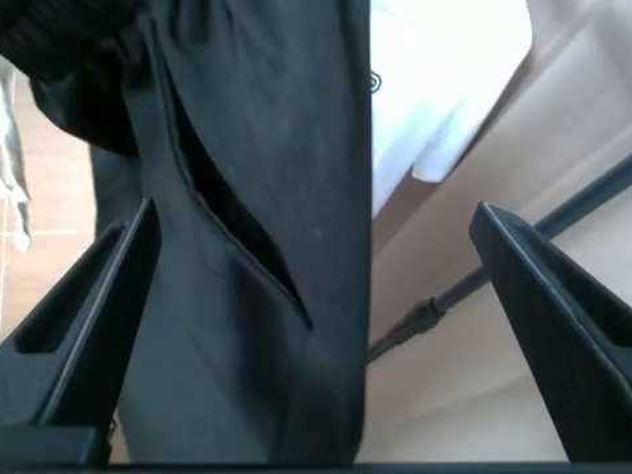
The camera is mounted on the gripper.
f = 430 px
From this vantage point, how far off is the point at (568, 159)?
59.4cm
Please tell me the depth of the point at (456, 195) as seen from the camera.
76.9cm
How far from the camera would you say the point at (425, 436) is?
91.4cm
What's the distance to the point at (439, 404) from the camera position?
87.3cm
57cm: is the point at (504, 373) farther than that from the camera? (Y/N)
Y
